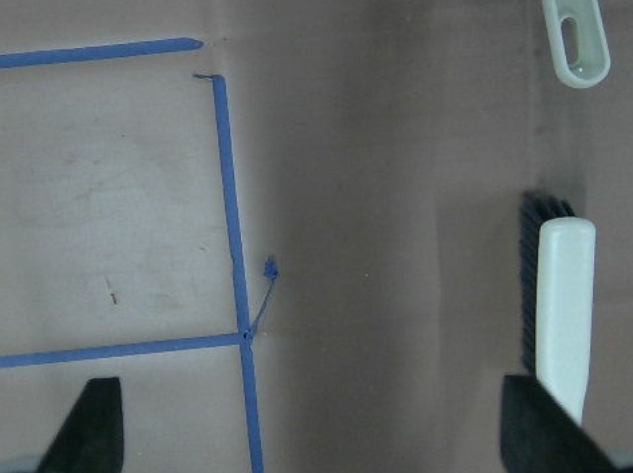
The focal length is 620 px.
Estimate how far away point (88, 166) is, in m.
0.482
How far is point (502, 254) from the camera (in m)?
0.499
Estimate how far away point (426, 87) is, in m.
0.477
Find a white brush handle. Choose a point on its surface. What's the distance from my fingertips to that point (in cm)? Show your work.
Where the fingertips would meet: at (316, 389), depth: about 16.0 cm
White brush handle: at (566, 238), depth: about 43.4 cm
Forward = object depth - fingertip depth = 43.4 - 16.0 = 27.4 cm
Right of the fingertips: about 19.6 cm
Down from the fingertips: about -0.7 cm
Total distance = sqrt(forward^2 + right^2 + down^2) = sqrt(27.4^2 + 19.6^2 + (-0.7)^2) = 33.7 cm
